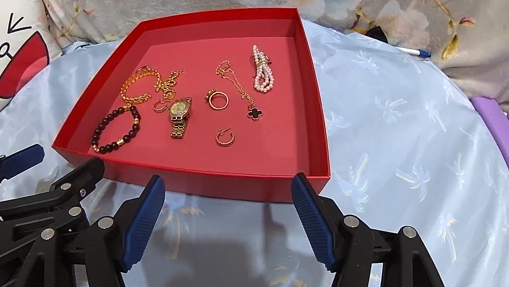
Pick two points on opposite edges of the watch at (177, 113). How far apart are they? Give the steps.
Real size ≈ 4.2 cm
Edges: (173, 138), (181, 98)
Size in pixels = √((181 − 173)² + (138 − 98)²) = 41 px
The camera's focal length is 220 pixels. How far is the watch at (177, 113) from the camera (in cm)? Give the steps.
Depth = focal length × real size ÷ size in pixels = 220 × 4.2 ÷ 41 = 22.5 cm
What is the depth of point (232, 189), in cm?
14.8
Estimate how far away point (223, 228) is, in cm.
15.4
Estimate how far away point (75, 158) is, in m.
0.167
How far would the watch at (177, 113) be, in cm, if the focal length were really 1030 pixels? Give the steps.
Depth = focal length × real size ÷ size in pixels = 1030 × 4.2 ÷ 41 = 105.5 cm
